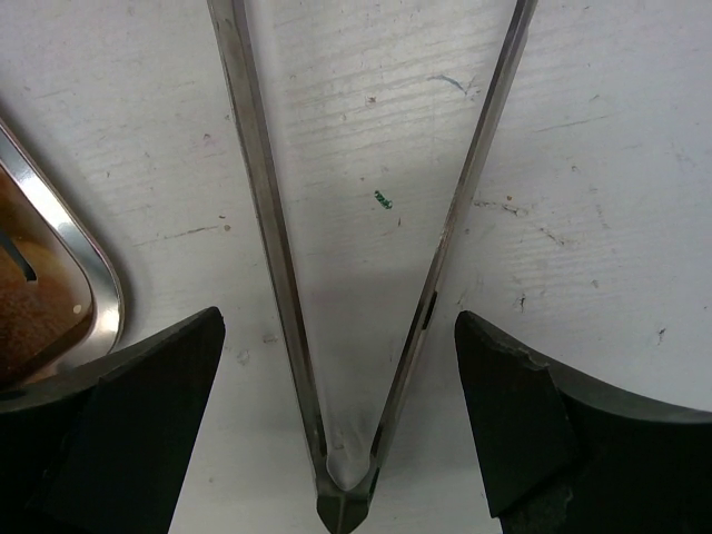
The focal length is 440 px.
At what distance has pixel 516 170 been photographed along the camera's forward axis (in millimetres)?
150

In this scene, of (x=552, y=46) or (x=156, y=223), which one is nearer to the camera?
(x=552, y=46)

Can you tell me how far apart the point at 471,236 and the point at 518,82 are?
0.05 meters

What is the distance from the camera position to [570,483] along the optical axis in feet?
0.24

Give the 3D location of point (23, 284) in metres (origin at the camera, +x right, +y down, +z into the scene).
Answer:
(-0.148, 0.005, 0.191)

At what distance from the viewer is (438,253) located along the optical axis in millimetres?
162

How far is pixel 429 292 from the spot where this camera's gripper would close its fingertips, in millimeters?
39

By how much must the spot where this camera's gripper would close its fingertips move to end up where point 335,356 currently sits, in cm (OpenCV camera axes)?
(-0.2, 1.7, 3.0)

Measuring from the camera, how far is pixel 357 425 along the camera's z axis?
186 millimetres

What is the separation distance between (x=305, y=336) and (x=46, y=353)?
0.12 metres

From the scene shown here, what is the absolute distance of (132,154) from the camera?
0.553ft

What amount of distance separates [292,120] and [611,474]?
14.0 centimetres

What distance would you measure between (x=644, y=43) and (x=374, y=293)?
120 mm

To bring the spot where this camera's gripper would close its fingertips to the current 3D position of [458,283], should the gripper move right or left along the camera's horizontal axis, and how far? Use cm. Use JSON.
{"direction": "right", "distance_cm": 4.5}

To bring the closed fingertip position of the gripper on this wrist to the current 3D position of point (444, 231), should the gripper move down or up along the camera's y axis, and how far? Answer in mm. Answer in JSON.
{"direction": "up", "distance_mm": 32}

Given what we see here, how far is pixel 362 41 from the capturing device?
0.15 metres

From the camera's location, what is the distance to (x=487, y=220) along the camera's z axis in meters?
0.16

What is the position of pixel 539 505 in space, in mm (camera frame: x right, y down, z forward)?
(36, 45, 84)

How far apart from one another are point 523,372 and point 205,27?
15.2 centimetres

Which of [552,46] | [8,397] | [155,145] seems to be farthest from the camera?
[155,145]

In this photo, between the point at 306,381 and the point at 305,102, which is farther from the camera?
the point at 306,381

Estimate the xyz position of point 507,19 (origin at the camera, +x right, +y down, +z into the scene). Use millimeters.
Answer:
(49, -82, 139)

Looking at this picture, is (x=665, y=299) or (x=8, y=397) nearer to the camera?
(x=8, y=397)

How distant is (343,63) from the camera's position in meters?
0.15

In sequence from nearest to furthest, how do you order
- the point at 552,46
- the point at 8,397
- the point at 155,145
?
the point at 8,397 → the point at 552,46 → the point at 155,145

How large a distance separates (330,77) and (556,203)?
90 mm

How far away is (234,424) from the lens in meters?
0.20
